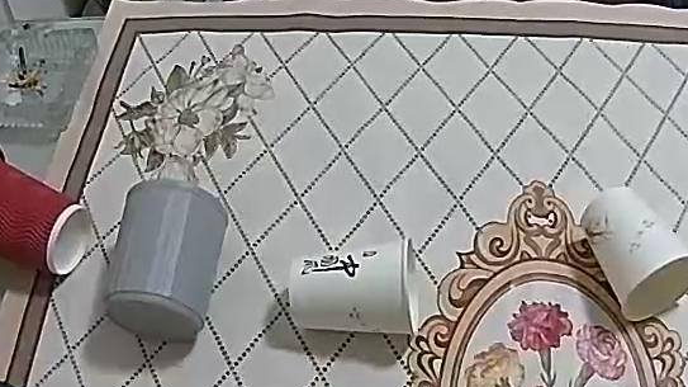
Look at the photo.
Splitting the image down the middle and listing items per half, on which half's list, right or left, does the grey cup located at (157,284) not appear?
right
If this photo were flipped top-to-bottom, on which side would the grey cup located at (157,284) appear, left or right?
left
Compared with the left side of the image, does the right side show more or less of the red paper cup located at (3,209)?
less
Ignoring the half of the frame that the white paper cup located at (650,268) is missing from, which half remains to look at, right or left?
right
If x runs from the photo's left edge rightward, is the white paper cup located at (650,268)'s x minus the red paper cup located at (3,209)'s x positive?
yes
